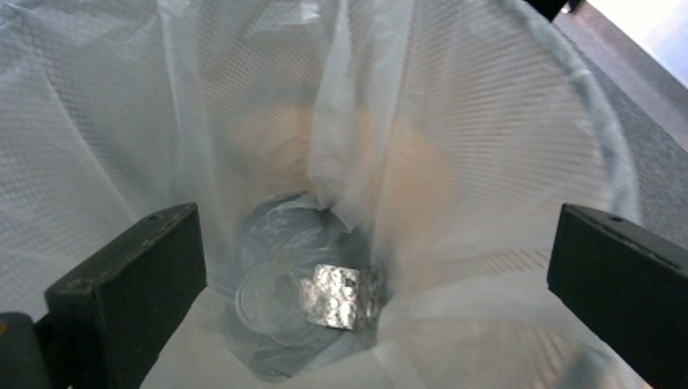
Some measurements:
(1) Point 31,31 and point 310,31: which one is nearer to the camera?
Solution: Point 31,31
(2) whats closer to the camera point 23,102 or point 473,42
Solution: Point 23,102
(3) What distance separates point 468,185 from the camera? Say it as you would aloud.
Solution: Eight inches
(4) What depth does the camera see point 145,39 at? Say it as you would aloud.
Solution: Seven inches
